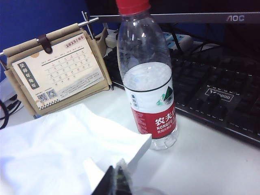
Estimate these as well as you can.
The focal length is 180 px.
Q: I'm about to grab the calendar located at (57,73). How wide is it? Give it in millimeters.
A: 197 millimeters
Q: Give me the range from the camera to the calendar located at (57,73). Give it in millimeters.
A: 407 millimeters
